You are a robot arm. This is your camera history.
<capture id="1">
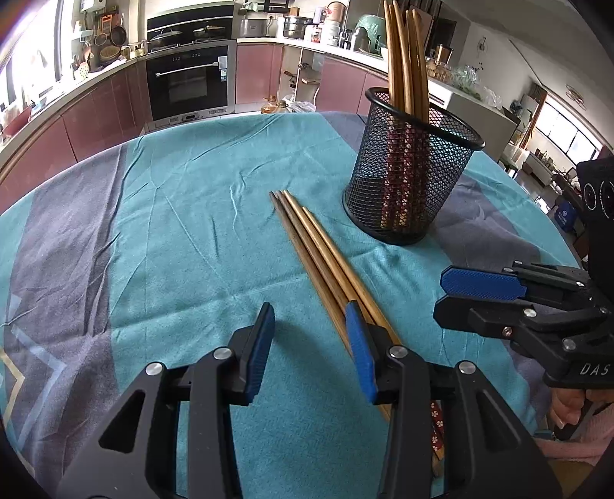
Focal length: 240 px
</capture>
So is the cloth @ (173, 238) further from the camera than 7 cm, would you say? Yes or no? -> yes
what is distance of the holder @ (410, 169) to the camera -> about 12.9 cm
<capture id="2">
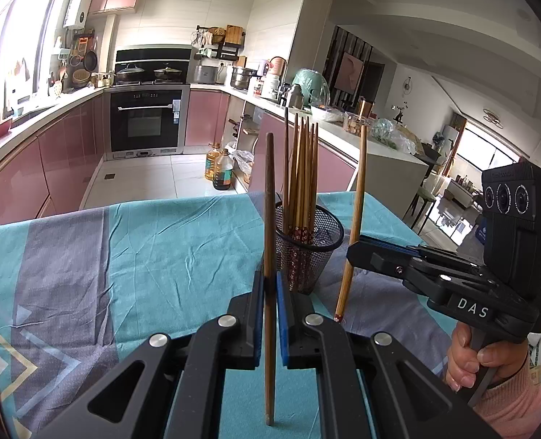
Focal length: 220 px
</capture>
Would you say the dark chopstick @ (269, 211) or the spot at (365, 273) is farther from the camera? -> the spot at (365, 273)
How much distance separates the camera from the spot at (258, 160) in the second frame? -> about 144.0 cm
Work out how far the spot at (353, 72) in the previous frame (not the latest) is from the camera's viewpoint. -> about 80.6 cm
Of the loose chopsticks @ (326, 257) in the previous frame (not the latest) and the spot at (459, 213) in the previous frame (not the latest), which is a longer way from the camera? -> the spot at (459, 213) in the previous frame (not the latest)
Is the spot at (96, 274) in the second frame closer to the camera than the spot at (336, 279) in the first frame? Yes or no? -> no
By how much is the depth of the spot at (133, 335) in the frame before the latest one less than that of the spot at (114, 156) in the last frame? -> 175.6 cm
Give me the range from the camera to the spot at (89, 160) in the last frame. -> about 135.0 cm
